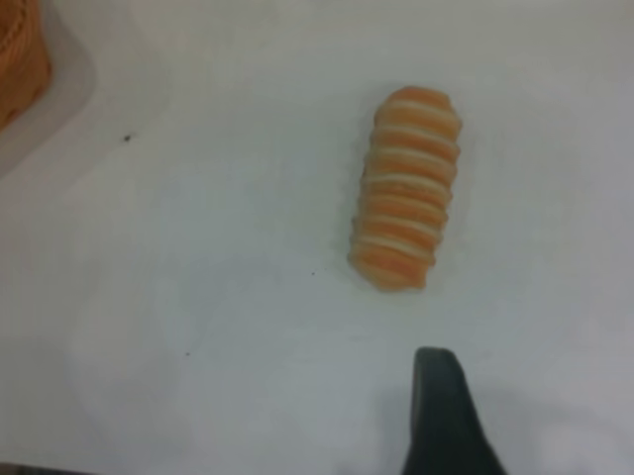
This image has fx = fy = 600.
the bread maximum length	144 mm
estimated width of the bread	62 mm
